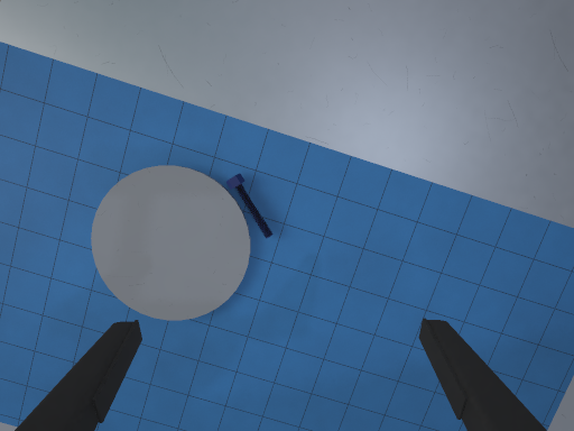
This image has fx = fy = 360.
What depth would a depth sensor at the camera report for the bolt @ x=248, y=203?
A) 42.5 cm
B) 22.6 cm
B
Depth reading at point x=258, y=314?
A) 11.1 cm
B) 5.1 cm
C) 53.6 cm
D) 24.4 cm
D
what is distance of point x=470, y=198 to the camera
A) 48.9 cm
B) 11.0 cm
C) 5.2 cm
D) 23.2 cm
D
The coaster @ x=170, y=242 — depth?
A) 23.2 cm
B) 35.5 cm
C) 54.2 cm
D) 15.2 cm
A
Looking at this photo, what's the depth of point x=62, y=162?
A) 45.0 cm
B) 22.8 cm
B
